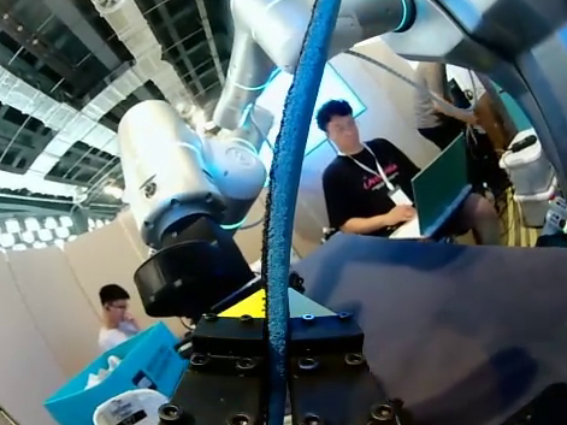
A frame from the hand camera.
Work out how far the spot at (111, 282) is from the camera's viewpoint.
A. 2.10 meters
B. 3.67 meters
A
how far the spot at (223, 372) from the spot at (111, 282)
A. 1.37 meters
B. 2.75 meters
B
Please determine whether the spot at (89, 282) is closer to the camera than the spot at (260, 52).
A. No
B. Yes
A
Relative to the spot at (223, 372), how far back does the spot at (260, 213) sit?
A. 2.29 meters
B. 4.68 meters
A
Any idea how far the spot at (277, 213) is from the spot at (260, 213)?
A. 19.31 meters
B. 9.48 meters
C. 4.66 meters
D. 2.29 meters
D
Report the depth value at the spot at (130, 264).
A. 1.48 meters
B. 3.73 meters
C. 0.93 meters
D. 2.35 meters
D
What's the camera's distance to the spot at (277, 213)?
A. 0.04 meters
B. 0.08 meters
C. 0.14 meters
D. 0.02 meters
B
